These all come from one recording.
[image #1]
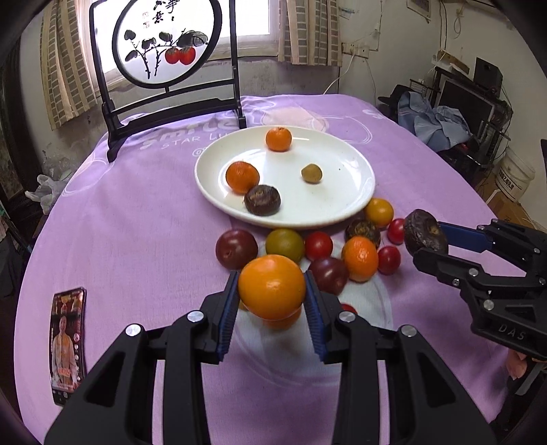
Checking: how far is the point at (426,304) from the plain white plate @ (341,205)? Best guess: 163 mm.
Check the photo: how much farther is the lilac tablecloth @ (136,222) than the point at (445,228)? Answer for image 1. My estimate is 119 mm.
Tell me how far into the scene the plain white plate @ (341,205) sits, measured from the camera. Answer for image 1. The depth is 262 mm.
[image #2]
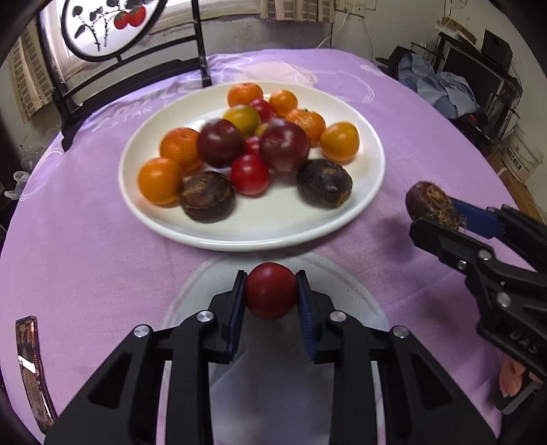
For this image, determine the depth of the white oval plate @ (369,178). I'd say 155 mm.
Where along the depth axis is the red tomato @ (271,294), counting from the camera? 100 mm from the camera.
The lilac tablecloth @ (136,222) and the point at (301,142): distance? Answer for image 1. They're about 307 mm apart.
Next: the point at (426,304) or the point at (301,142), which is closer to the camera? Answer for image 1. The point at (426,304) is closest.
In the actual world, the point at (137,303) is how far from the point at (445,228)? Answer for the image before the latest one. Best guess: 302 mm.
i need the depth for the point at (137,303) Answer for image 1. 177 mm or so.
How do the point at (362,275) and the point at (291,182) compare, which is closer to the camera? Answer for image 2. Looks like the point at (362,275).
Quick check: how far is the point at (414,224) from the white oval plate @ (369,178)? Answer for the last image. They're about 68 mm apart.
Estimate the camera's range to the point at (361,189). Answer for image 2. The camera is 152 mm from the point at (361,189).
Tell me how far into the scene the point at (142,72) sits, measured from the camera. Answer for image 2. Estimated at 287 mm.
